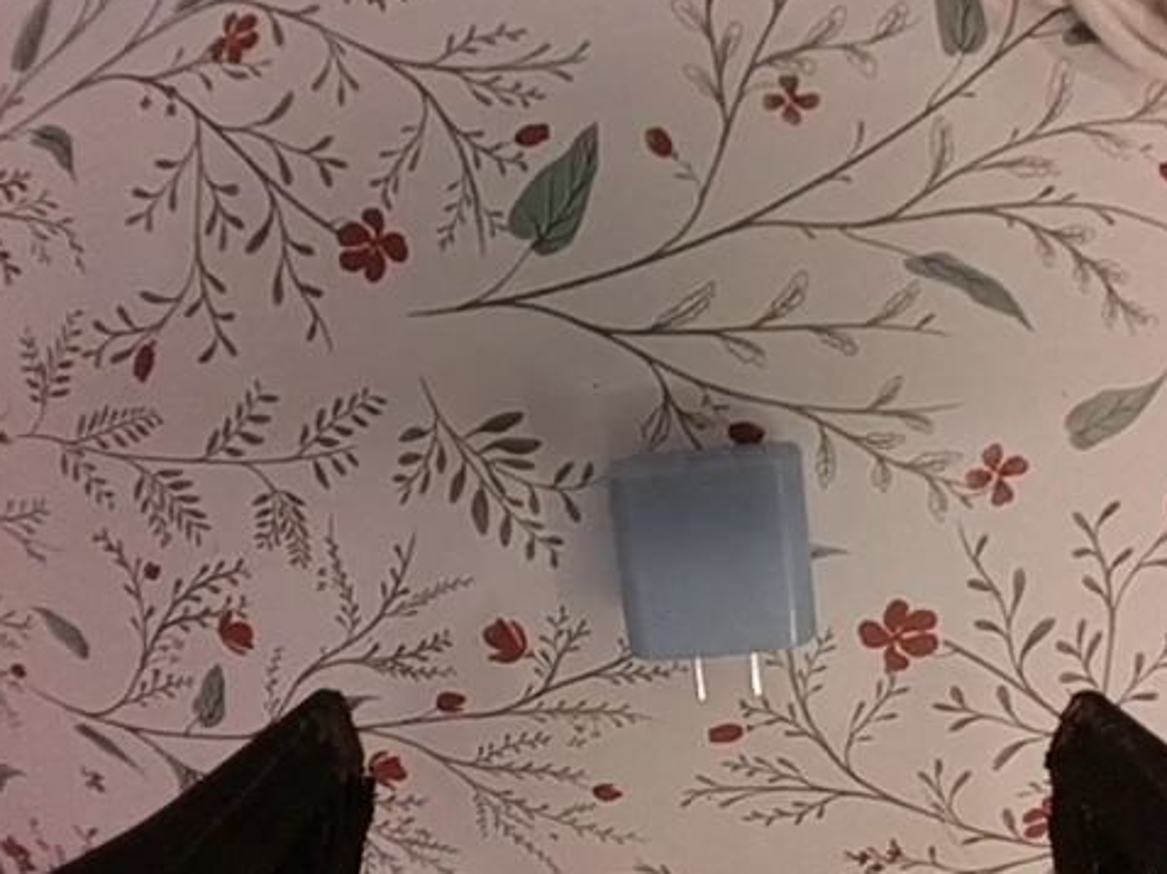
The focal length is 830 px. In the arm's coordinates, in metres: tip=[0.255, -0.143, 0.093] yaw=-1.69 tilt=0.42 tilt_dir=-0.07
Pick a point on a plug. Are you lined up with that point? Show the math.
Plug: pixel (706, 521)
Where the gripper would land: (714, 570)
Error right in the image ≈ -0.002 m
Error up in the image ≈ 0.011 m
Image right, in the arm's axes = (cos(yaw), sin(yaw)) = (cos(-1.69), sin(-1.69)) = (-0.119, -0.993)
Image up, in the arm's axes = (-sin(yaw), cos(yaw)) = (0.993, -0.119)
Move = error right * image right + error up * image up = -0.002 * (-0.119, -0.993) + 0.011 * (0.993, -0.119) = (0.011, 0.001) m
New position = tip + move = (0.255, -0.143) + (0.011, 0.001) = (0.266, -0.142) m
Distance to move = sqrt(0.011^2 + 0.001^2) = 0.011 m
Lined up (within 0.02 m)? 0.011 < 0.02, so yes
